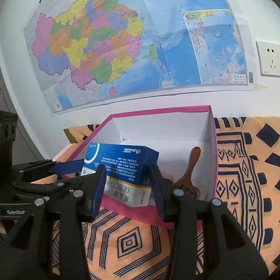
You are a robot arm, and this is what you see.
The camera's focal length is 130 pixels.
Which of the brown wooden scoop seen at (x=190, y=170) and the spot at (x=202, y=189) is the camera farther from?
The brown wooden scoop seen at (x=190, y=170)

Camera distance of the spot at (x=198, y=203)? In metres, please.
0.072 m

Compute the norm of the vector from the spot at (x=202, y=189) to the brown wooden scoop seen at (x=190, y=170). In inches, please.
2.0 in

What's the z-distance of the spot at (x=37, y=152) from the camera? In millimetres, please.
1166 mm

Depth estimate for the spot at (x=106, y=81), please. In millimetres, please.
392 mm

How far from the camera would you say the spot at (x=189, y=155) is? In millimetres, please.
314 mm

